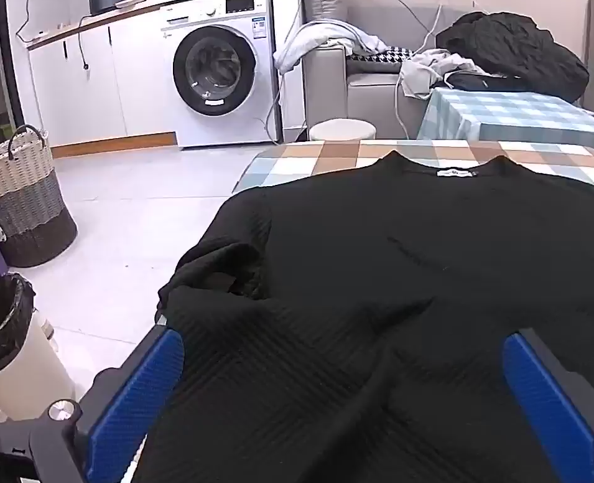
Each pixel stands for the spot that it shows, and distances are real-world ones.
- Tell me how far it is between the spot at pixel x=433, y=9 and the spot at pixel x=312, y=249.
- 2.46 meters
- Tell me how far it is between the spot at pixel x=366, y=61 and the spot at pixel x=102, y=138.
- 1.89 meters
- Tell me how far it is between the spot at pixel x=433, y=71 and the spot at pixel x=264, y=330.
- 1.83 meters
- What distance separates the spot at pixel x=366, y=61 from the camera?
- 1.97 meters
